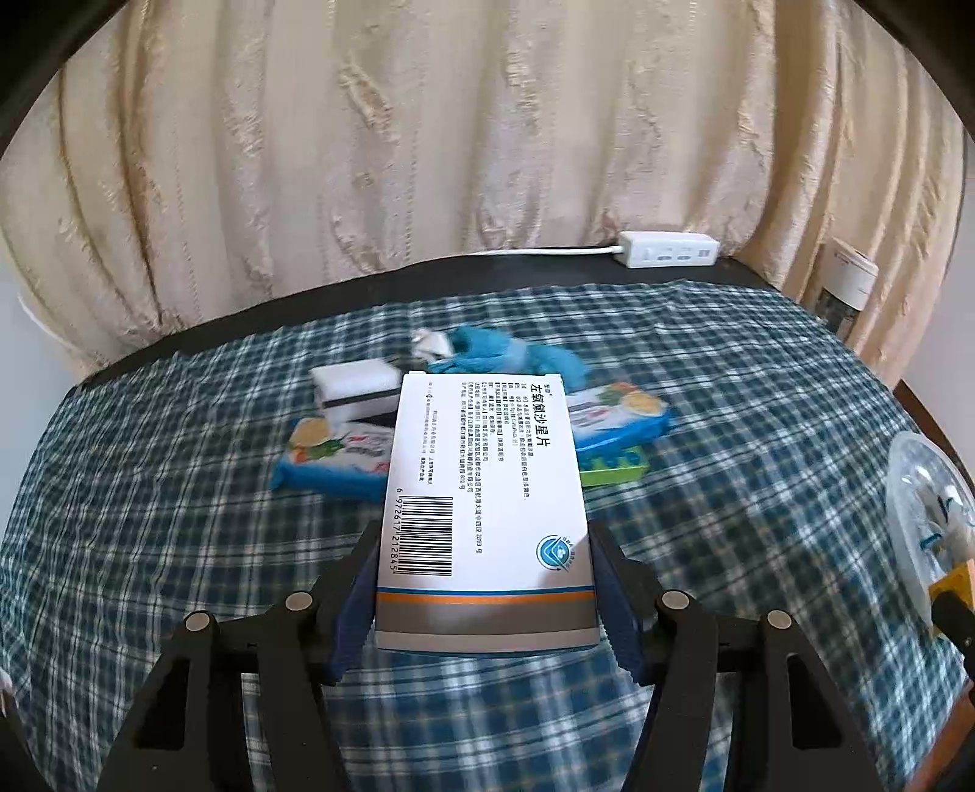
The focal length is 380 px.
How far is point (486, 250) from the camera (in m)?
0.428
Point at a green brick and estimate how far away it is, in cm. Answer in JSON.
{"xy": [613, 473], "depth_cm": 20.6}
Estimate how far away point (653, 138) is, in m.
0.336
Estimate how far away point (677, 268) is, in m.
0.450
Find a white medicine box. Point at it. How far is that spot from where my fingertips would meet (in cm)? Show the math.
Where the fingertips would meet: at (490, 526), depth ≈ 13.1 cm
White medicine box: at (485, 488), depth ≈ 11.2 cm
Forward = object depth − fingertip depth = 11.2 − 13.1 = -1.9 cm
Right of the fingertips ≈ -0.1 cm
Down from the fingertips ≈ -1.7 cm
Total distance = √(forward² + right² + down²) = √((-1.9)² + (-0.1)² + (-1.7)²) = 2.6 cm
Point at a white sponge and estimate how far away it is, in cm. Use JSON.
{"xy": [354, 384], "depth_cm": 22.0}
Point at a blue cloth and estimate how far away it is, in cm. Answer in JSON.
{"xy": [494, 357], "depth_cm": 23.9}
